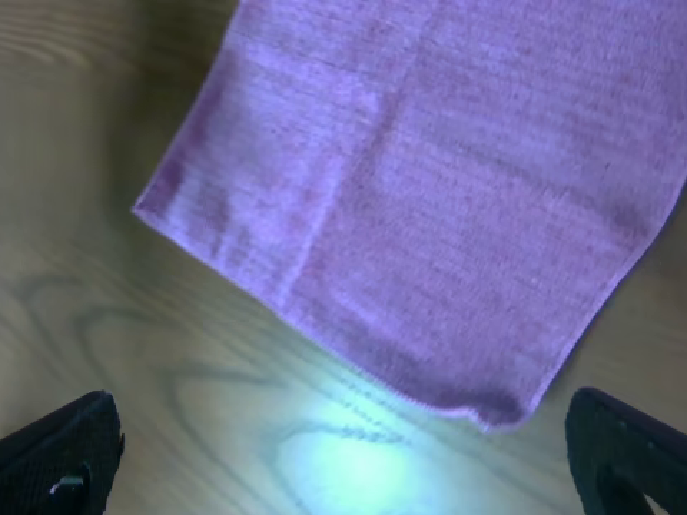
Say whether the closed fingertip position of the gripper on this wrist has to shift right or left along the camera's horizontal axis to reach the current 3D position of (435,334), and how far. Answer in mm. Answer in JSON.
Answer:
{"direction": "right", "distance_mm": 51}

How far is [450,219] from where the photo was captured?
251 millimetres

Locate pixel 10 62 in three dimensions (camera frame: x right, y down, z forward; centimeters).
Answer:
(-34.2, -20.0, 46.6)

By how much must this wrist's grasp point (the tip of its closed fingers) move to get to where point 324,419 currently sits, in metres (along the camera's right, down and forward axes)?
(-0.010, 0.062, 0.181)

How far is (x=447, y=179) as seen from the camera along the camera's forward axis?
25.3 cm

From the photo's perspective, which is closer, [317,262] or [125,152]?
[317,262]

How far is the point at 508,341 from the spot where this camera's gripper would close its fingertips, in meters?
0.16

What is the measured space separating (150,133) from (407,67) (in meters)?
0.21

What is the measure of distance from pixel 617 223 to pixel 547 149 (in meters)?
0.05

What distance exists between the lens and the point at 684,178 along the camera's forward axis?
0.20 metres

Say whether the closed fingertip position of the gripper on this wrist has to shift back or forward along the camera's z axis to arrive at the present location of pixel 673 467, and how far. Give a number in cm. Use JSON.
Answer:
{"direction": "back", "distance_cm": 3.0}

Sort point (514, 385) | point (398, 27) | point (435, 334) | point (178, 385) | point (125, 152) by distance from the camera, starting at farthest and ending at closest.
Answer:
point (125, 152) → point (178, 385) → point (398, 27) → point (435, 334) → point (514, 385)

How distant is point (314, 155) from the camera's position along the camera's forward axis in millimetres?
293

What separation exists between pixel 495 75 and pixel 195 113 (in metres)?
0.21

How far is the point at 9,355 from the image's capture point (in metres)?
0.43

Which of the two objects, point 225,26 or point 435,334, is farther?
point 225,26

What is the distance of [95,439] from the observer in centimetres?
8.9

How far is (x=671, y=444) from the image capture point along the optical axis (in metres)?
0.07

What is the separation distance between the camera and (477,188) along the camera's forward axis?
0.806 ft

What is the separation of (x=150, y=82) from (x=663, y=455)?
1.305ft

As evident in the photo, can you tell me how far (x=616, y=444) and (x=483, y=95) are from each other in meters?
0.21

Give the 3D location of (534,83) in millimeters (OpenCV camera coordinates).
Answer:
(97, -89, 236)

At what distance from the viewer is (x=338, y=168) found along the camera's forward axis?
0.931 ft

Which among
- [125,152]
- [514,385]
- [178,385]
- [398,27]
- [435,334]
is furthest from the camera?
[125,152]

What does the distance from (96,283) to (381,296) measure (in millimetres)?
252

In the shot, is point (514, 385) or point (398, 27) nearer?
point (514, 385)

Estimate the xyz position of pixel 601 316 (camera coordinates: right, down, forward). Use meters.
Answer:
(0.120, 0.028, 0.216)
